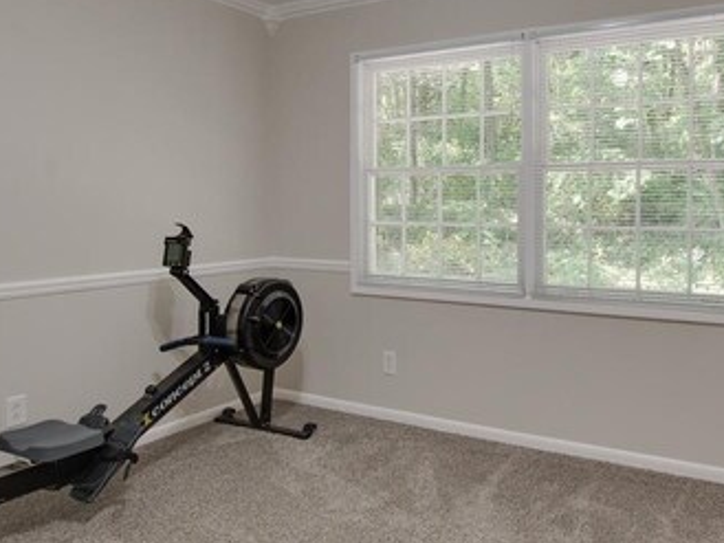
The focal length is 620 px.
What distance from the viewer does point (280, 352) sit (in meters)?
3.42

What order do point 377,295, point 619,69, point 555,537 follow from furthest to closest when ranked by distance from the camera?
point 377,295 > point 619,69 > point 555,537

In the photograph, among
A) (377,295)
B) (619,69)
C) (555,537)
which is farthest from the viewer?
(377,295)

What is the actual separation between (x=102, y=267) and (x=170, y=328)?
514mm

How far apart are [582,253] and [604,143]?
56 centimetres

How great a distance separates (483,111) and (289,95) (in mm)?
1345

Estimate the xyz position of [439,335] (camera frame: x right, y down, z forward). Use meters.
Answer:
(0.45, 0.35, 3.48)

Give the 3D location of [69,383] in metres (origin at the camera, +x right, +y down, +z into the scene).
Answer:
(-1.33, 0.50, 3.28)

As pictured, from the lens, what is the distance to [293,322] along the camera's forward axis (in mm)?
3511

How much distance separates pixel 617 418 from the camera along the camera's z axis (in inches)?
114

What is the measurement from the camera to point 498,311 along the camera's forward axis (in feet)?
10.7

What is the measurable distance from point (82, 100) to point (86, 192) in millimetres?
444

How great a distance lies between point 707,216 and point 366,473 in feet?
6.46

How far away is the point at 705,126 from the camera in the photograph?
2555 mm

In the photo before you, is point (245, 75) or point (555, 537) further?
point (245, 75)

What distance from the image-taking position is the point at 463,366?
11.2ft

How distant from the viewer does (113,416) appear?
3.46m

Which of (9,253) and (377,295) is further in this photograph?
(377,295)

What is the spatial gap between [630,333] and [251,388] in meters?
2.40

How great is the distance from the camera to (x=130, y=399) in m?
3.51

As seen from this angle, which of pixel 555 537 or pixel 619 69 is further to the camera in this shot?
pixel 619 69

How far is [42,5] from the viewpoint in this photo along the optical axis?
3008mm

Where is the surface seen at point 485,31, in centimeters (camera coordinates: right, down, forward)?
(67, -128, 314)
